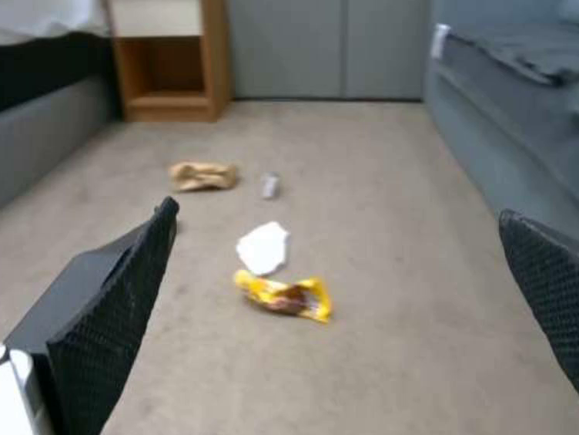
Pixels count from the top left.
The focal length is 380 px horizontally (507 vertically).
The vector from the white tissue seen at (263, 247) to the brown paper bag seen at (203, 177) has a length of 0.338 m.
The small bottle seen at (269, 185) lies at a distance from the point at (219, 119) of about 0.659 m.
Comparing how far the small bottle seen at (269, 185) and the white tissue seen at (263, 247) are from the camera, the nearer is the white tissue.
